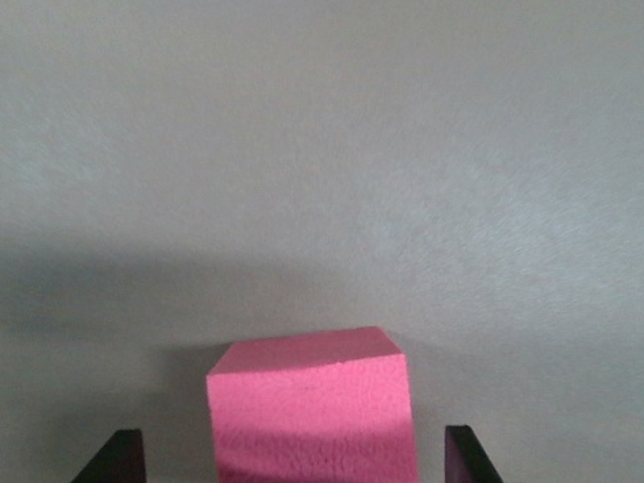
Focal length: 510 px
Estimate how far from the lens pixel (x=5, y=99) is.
Roughly 0.211 m.
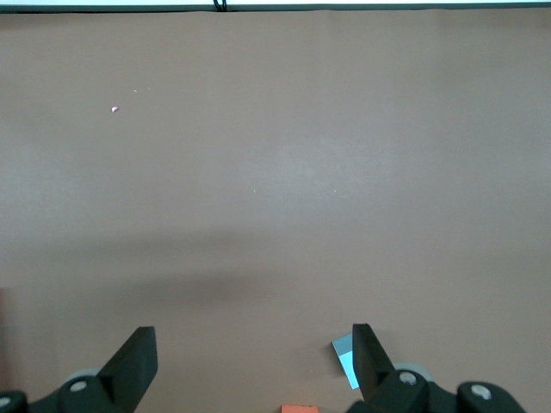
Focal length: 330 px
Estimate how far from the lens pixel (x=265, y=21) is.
Roughly 0.562 m.
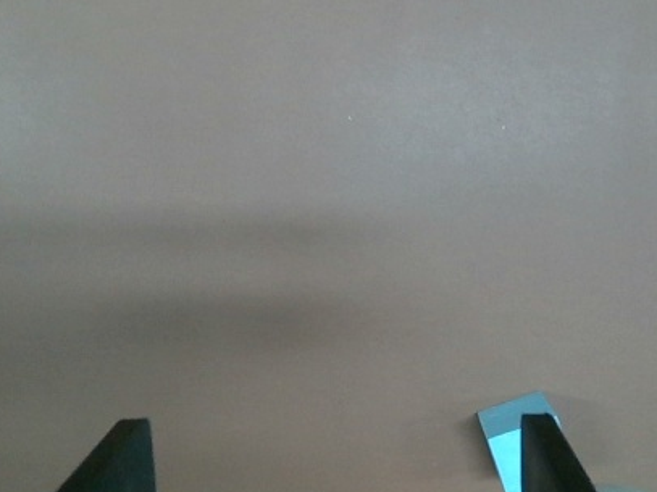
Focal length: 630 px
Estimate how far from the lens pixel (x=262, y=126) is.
Roughly 0.557 m.
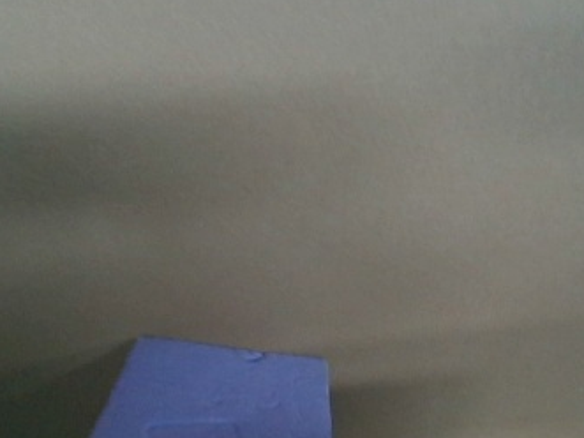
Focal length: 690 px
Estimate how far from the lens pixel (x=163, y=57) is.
Roughly 0.177 m.
